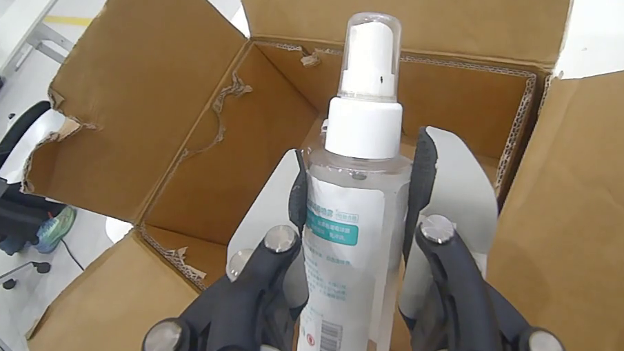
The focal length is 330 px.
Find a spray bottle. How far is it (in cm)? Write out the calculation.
Position in the image: (357, 179)
Opposite edges: (307, 189), (407, 199)
Apparent size = √((407 − 307)² + (199 − 189)²) = 100 px
Physical size ≈ 3.3 cm
Depth = focal length × physical size / apparent size = 330 × 3.3 / 100 = 10.9 cm
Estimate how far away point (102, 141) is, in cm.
28.5
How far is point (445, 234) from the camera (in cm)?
8.4
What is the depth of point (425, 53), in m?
0.25
